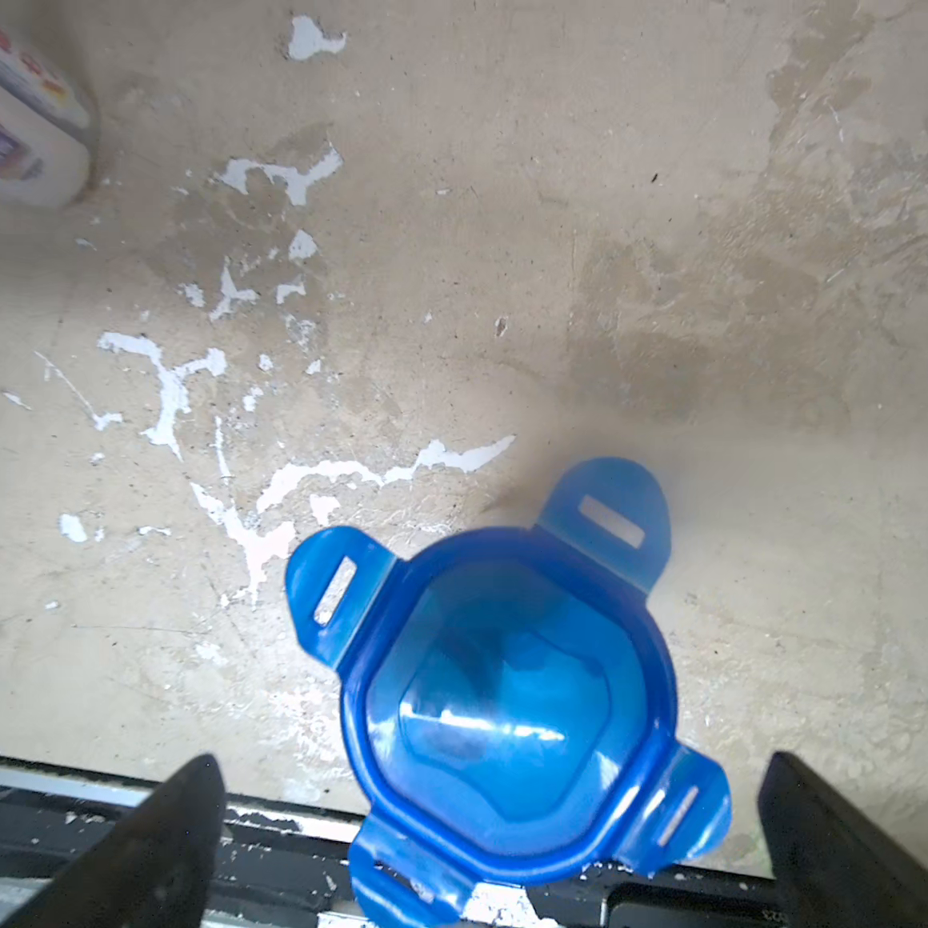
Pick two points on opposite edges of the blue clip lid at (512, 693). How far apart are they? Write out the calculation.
True size ≈ 8.5 cm
Edges: (341, 732), (670, 658)
Apparent size = √((670 - 341)² + (732 - 658)²) = 337 px
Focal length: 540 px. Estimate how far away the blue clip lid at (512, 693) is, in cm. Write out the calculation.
Depth = focal length · true size / apparent size = 540 · 8.5 / 337 = 13.6 cm
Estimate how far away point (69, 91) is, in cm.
26.8
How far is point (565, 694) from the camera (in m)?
0.134
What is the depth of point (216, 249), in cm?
28.5
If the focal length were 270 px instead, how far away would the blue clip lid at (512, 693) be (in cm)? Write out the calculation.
Depth = focal length · true size / apparent size = 270 · 8.5 / 337 = 6.8 cm
